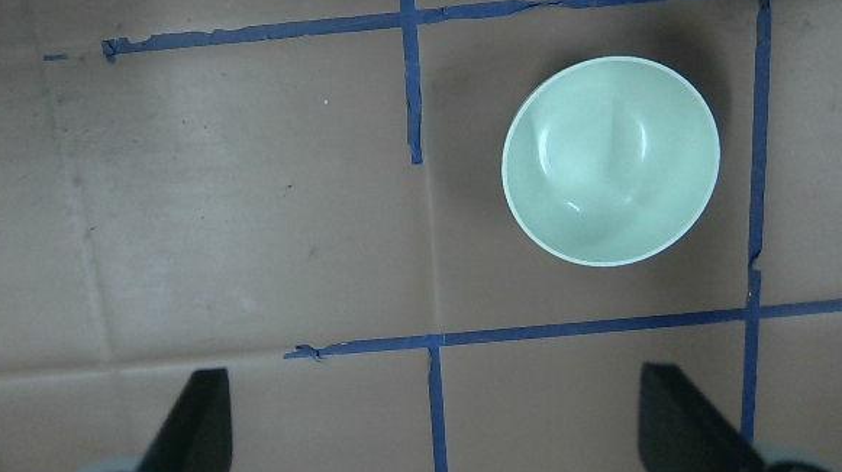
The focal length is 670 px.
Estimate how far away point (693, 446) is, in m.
0.120
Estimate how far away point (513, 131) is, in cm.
42.1
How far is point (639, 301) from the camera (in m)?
0.493
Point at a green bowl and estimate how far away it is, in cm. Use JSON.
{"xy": [612, 146], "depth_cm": 46.0}
